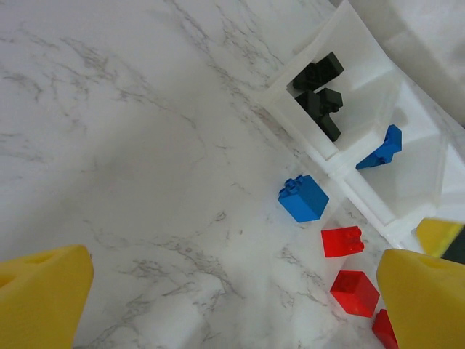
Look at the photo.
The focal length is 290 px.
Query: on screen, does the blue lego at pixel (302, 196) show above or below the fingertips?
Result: above
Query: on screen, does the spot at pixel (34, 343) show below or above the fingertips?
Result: below
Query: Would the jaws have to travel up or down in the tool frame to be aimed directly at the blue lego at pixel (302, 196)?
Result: down
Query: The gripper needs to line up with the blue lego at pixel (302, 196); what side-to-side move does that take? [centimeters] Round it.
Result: 7 centimeters to the right
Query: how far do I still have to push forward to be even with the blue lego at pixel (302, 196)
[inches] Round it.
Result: 7 inches
